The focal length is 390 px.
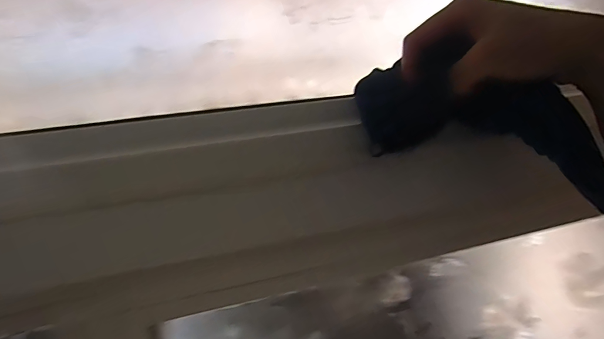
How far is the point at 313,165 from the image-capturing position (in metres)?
0.329

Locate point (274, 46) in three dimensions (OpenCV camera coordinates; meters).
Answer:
(-0.025, -0.111, 0.349)

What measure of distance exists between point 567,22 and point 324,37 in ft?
0.601

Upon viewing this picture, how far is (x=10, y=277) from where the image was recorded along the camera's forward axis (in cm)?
25.0

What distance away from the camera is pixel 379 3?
0.385m

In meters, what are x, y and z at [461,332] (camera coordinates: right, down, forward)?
(0.154, 0.158, 0.394)

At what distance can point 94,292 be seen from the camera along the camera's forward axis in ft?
0.876

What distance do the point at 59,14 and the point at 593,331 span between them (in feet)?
1.954

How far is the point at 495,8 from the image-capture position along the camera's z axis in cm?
28.7

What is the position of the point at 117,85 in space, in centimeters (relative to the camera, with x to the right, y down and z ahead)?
(-15.0, -6.8, 30.9)

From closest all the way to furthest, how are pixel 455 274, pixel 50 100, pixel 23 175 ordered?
pixel 23 175
pixel 50 100
pixel 455 274

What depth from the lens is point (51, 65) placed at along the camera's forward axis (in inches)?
11.75

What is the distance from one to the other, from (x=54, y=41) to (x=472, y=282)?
16.65 inches

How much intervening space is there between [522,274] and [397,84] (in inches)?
9.60

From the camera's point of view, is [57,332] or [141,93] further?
[141,93]

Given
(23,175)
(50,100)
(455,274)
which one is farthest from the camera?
(455,274)

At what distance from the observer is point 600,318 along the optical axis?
1.436 feet

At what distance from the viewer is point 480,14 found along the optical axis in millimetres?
285

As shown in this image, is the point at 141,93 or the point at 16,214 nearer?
the point at 16,214

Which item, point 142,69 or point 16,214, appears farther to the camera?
point 142,69

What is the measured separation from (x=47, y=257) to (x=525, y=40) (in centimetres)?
35.1

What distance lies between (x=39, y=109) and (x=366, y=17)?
29.7cm

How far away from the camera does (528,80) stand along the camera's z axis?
0.273 metres
